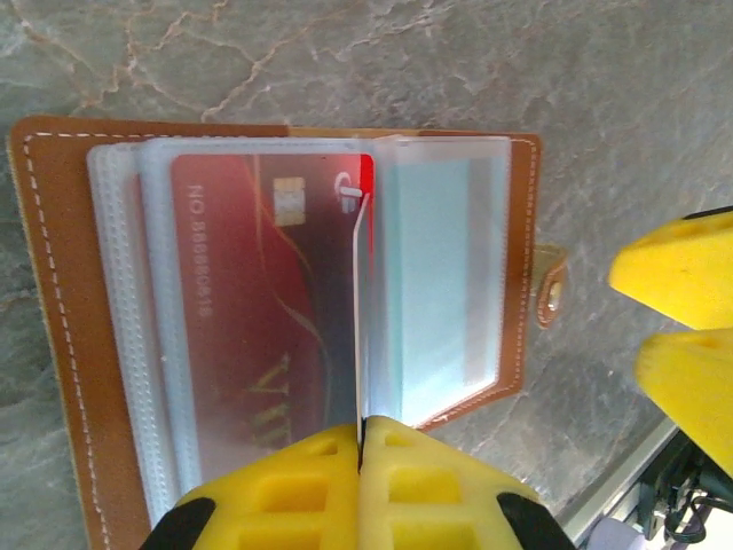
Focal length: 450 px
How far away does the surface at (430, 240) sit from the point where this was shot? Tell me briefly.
13.9 cm or so.
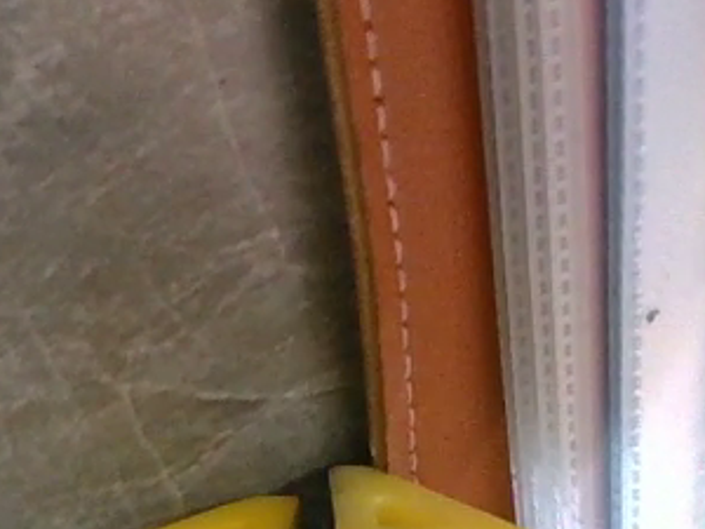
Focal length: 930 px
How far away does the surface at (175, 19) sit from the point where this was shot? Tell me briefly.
6.9 cm or so.
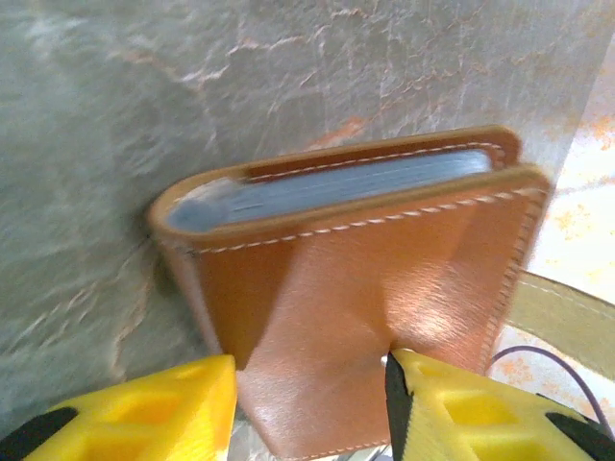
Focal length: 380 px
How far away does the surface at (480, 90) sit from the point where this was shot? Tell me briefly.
19.3 cm or so.
